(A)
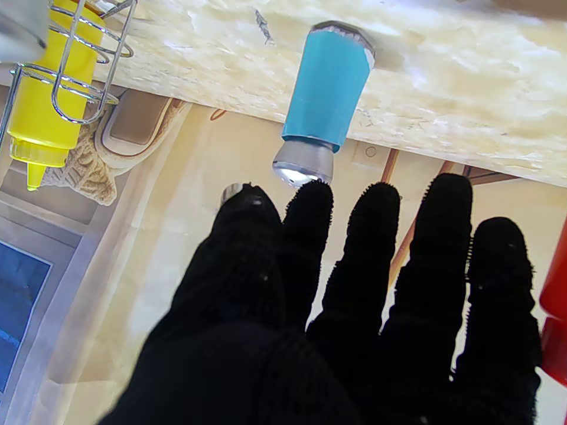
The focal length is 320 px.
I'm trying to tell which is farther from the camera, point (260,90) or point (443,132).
Point (260,90)
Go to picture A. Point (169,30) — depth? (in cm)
Around 27.0 cm
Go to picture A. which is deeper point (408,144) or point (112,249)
Point (112,249)
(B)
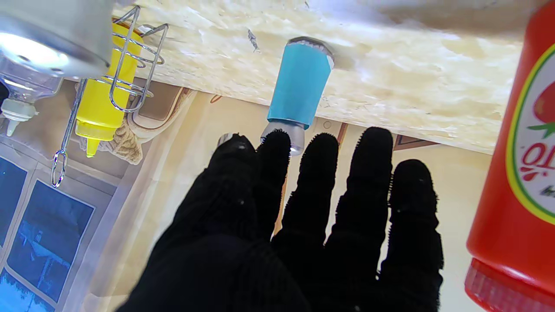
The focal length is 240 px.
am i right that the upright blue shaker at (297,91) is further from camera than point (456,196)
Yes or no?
No
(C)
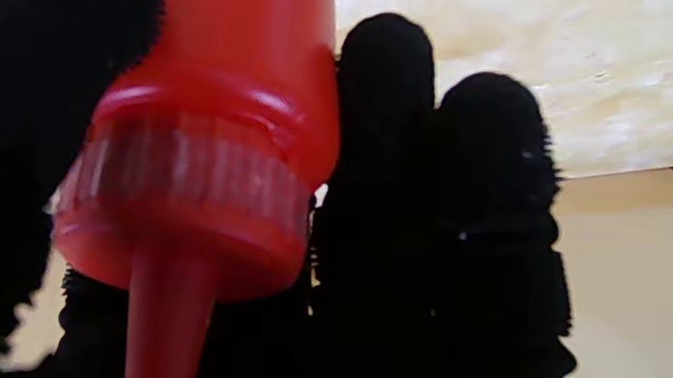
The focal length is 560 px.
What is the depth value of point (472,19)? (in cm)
Around 23.4 cm
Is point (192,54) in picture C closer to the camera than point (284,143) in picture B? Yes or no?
Yes
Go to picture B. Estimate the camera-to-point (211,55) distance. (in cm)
Around 28.5 cm
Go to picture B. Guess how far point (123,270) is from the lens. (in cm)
Around 47.7 cm
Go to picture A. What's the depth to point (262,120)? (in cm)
Around 49.0 cm
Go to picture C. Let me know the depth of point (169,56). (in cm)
Around 8.6 cm
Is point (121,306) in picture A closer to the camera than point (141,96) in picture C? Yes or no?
No
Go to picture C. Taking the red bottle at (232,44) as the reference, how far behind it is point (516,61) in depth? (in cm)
Around 17.2 cm
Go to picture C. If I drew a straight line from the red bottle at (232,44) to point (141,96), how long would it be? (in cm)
Around 1.8 cm
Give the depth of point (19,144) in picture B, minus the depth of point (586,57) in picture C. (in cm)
36.9 cm
